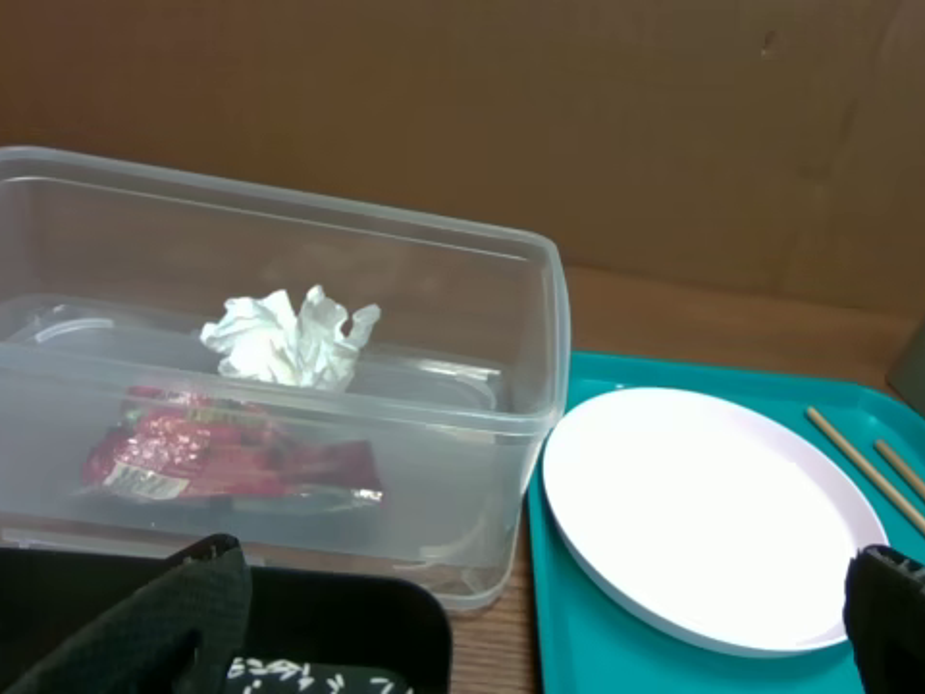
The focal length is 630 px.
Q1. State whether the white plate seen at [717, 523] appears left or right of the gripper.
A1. Right.

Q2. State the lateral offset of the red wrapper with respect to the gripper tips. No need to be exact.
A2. 14cm to the left.

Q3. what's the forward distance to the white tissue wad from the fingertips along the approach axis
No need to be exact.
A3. ~22cm.

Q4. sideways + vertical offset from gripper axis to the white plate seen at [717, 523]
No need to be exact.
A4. 9cm to the right, 16cm down.

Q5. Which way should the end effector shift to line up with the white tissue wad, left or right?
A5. Left.

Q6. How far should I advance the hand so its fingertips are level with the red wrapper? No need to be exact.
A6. ~13cm.

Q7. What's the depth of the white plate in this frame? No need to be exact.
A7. ~34cm.

